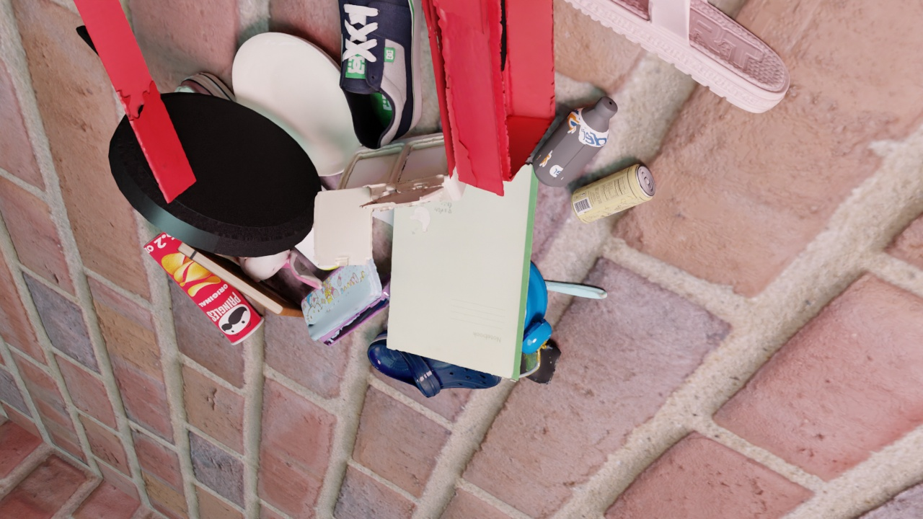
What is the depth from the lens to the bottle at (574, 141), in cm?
65.5
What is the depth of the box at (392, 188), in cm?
68.4
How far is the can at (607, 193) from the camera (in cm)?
67.8
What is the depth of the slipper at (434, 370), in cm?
96.6
